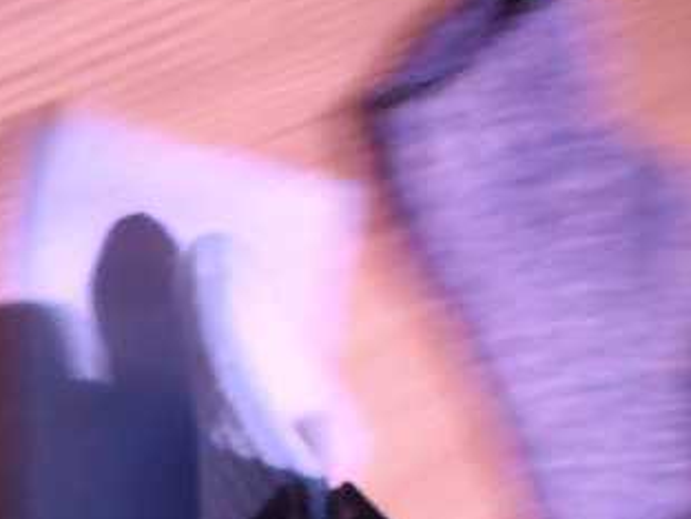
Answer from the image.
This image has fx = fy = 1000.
distance camera the surface at x=441, y=351 Answer: 9.2 inches
distance camera the surface at x=67, y=415 Answer: 6.6 inches
distance camera the surface at x=470, y=324 Answer: 8.9 inches
distance camera the surface at x=676, y=225 Answer: 10.5 inches
distance camera the surface at x=490, y=415 Answer: 9.2 inches
